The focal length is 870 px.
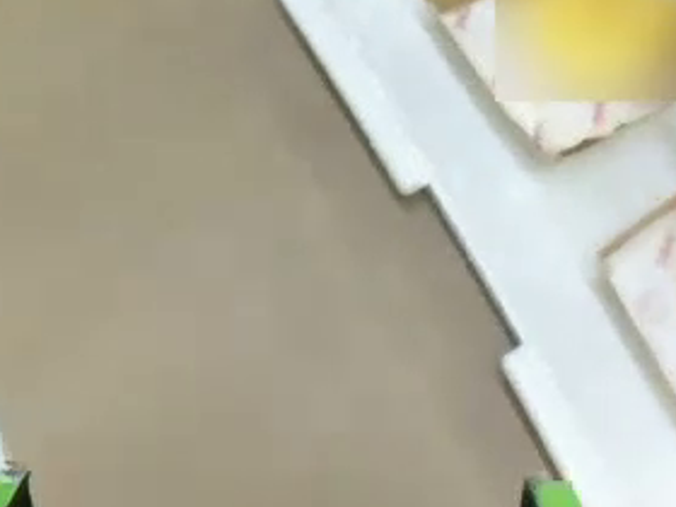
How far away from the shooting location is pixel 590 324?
18.03 inches

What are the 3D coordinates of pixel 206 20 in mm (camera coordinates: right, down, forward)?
(-78, -141, 513)

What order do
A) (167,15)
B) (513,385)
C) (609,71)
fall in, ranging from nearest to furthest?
(513,385) < (609,71) < (167,15)

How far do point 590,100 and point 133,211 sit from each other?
0.878 feet

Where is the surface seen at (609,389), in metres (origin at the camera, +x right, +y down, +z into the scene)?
(0.145, 0.072, 0.449)

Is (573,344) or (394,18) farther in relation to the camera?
(394,18)

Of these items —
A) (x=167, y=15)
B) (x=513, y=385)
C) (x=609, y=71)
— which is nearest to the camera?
(x=513, y=385)

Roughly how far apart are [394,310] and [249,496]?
124 millimetres

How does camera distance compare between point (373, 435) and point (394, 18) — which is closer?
point (373, 435)

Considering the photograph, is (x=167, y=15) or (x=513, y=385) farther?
(x=167, y=15)

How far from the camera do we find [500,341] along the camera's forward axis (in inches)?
18.19

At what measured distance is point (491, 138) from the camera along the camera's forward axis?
48.6 cm

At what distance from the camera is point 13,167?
1.602ft

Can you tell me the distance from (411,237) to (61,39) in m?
0.245

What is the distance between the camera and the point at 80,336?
1.515 feet

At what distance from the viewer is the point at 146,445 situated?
447 millimetres

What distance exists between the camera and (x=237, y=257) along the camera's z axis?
1.555ft

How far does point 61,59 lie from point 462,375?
30.1 centimetres

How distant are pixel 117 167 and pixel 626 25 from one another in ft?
0.998

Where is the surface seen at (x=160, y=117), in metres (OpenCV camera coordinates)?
(-0.102, -0.079, 0.496)

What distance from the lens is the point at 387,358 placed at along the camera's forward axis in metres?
0.460

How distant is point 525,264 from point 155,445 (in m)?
0.219

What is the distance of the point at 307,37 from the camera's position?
48.5 cm
